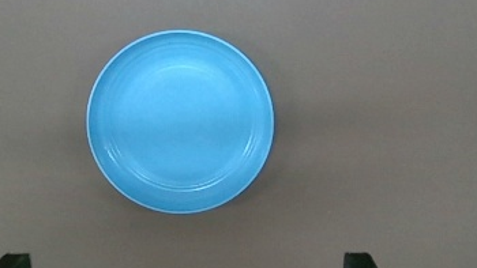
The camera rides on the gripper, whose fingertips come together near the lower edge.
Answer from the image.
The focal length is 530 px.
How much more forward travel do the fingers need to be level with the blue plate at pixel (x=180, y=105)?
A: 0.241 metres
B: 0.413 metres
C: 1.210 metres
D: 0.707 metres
B
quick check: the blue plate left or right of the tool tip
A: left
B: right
A
